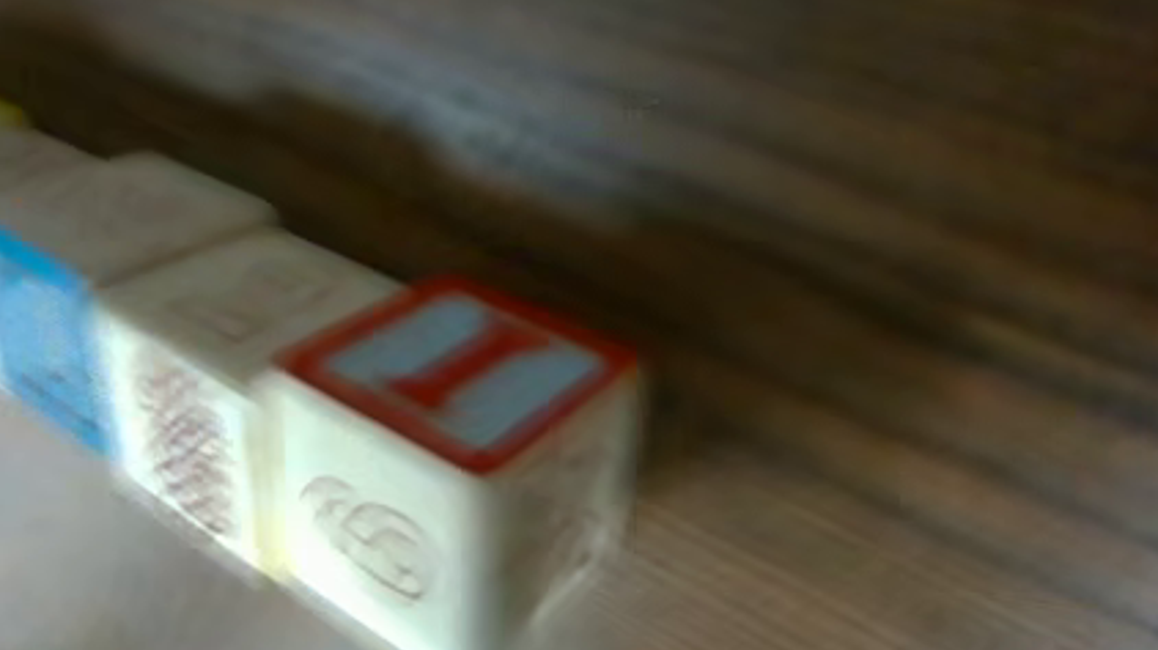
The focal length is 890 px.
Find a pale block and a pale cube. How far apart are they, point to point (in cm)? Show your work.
Pale block: pixel (454, 401), depth ~ 9.0 cm
Pale cube: pixel (100, 220), depth ~ 12.1 cm
Gap across the image ~ 5.7 cm
Depth gap = 12.1 - 9.0 = 3.1 cm
Distance = sqrt(gap across the image**2 + depth gap**2) = sqrt(5.7**2 + 3.1**2) = 6.5 cm
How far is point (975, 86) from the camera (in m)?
0.071
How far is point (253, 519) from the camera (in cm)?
10.3
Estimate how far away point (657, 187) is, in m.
0.091
